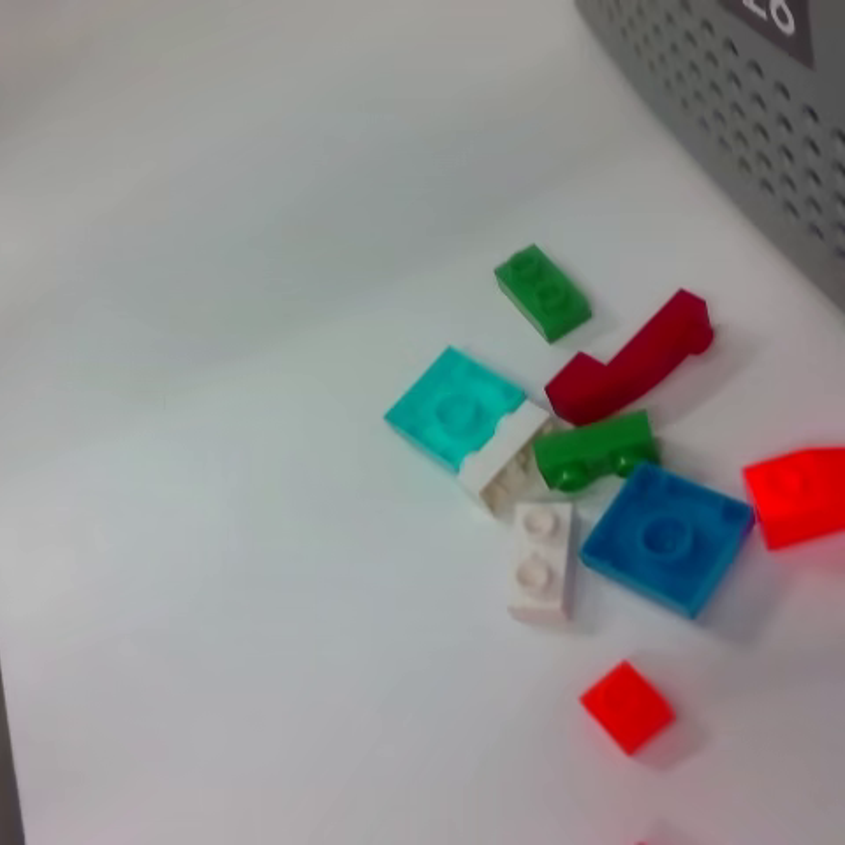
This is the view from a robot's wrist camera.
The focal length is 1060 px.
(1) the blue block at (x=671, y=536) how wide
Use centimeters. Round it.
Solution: About 3 cm across.
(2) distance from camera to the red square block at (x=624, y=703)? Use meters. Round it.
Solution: 0.26 m, roughly.
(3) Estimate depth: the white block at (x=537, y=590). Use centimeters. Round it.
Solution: Roughly 29 cm.
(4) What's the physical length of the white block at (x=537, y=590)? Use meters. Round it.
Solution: About 0.03 m, I think.
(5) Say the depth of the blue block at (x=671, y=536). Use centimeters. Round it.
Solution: The blue block at (x=671, y=536) sits about 28 cm away.
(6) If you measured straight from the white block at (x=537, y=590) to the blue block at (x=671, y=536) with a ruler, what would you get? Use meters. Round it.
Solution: Roughly 0.04 m.
